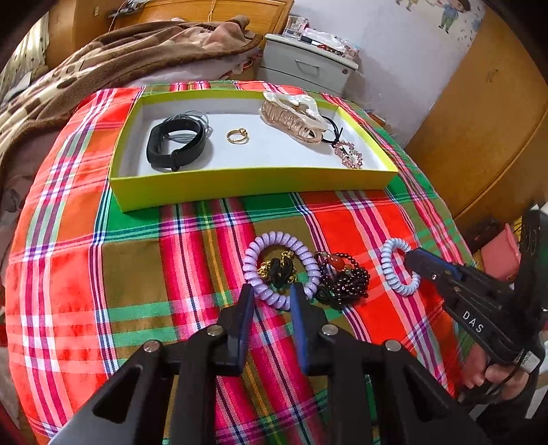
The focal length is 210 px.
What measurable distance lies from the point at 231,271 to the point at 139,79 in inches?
19.86

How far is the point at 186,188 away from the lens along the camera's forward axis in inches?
5.33

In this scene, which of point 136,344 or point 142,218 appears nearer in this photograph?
point 136,344

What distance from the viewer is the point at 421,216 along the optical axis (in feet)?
0.763

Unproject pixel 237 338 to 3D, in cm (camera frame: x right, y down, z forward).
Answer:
(-1.3, 4.0, 7.5)

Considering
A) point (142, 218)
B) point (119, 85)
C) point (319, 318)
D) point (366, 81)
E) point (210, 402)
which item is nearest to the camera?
point (210, 402)

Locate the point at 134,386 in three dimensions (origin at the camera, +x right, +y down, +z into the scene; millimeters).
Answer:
(-48, 53, 47)

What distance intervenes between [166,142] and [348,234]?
0.196m

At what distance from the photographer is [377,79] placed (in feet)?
2.986

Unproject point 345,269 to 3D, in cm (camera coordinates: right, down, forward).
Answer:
(5.0, 2.3, 13.4)

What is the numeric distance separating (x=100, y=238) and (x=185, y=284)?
0.074 meters

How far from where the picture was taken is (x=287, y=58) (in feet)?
2.133

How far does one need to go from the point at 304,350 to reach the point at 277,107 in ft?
0.777

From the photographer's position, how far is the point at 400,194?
238 mm

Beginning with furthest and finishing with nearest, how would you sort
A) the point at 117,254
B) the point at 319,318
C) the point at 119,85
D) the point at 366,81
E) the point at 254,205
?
the point at 366,81, the point at 119,85, the point at 254,205, the point at 117,254, the point at 319,318

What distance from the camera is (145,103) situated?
0.178 m

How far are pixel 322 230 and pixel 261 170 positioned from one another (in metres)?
0.068

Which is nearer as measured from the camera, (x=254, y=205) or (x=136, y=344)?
(x=136, y=344)

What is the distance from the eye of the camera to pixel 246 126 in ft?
0.731

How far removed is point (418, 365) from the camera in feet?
0.165

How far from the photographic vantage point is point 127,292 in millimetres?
104

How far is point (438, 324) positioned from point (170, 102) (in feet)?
1.266

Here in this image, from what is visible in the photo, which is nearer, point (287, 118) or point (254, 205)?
point (254, 205)
